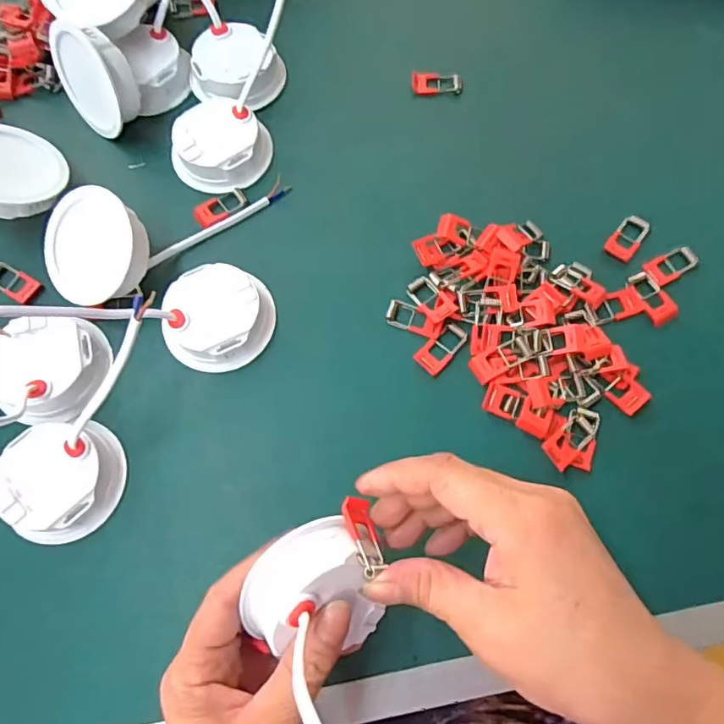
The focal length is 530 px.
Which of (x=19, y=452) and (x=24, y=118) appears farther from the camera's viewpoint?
(x=24, y=118)

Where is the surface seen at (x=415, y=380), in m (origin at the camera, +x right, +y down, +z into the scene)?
(0.034, 0.012, 0.336)

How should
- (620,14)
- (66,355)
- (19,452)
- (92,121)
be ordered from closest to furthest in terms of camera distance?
(19,452) < (66,355) < (92,121) < (620,14)

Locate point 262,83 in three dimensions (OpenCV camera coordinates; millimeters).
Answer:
(-75, -210, 402)

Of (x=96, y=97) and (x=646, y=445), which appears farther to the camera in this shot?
(x=96, y=97)

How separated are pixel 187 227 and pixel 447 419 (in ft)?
0.754

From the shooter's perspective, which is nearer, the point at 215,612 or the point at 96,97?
the point at 215,612

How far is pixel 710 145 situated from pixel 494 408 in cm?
27.8

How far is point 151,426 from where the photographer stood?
0.329 m

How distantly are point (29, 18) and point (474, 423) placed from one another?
0.476 m

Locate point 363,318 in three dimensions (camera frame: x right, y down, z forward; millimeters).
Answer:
(1, -29, 351)

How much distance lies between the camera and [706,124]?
0.409 meters

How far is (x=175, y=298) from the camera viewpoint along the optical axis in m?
0.331

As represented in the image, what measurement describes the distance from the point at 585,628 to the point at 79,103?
0.463m

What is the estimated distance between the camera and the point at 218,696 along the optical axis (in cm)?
21.5

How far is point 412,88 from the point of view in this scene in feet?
1.365

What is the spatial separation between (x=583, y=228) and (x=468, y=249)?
0.273 ft

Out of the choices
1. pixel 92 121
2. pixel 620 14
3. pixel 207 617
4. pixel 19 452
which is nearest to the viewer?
pixel 207 617

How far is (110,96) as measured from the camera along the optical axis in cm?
36.8

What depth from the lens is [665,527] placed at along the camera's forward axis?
0.987ft

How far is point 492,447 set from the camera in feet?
1.052

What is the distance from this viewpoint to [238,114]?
0.378m

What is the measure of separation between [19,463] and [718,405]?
16.44 inches
